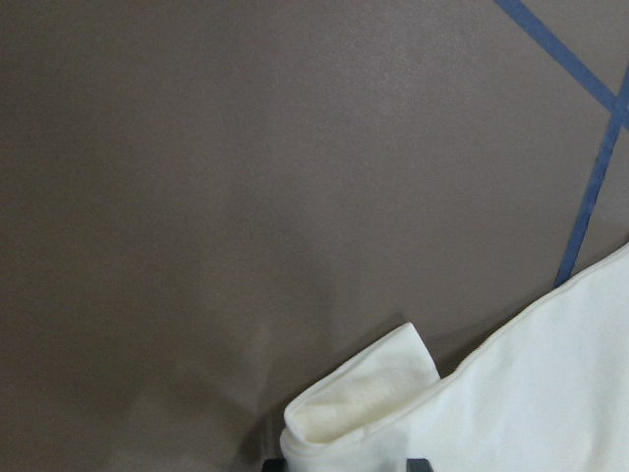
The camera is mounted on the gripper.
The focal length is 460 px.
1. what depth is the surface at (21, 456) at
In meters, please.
Maybe 0.129 m.
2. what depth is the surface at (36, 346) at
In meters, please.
Maybe 0.130 m.
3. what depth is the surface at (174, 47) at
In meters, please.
Maybe 0.144 m.
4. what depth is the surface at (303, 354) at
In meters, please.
Maybe 0.165 m.
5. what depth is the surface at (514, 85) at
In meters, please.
Maybe 0.204 m.
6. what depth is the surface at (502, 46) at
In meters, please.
Maybe 0.201 m.
